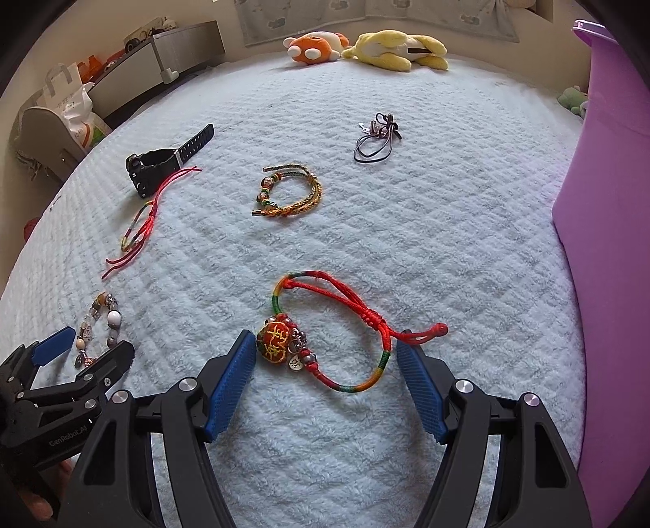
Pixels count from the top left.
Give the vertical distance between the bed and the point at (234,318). The point at (234,318) is 0.0 in above the bed.
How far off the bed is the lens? The camera is 4.6 in above the bed.
